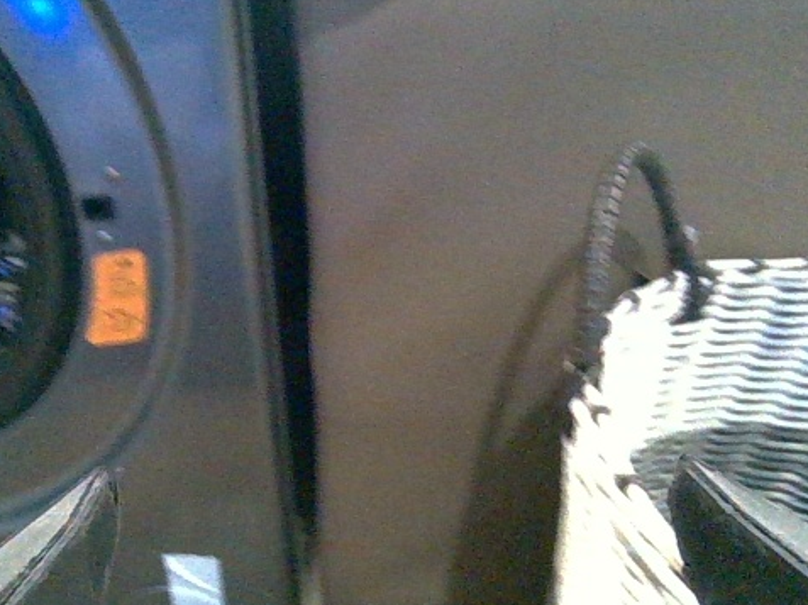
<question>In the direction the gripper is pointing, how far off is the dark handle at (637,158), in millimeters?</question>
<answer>222 millimeters.</answer>
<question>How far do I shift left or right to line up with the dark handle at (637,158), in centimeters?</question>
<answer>It comes to 13.3 centimeters right.</answer>
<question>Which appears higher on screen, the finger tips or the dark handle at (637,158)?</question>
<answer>In the photo, the dark handle at (637,158) appears higher than the finger tips.</answer>
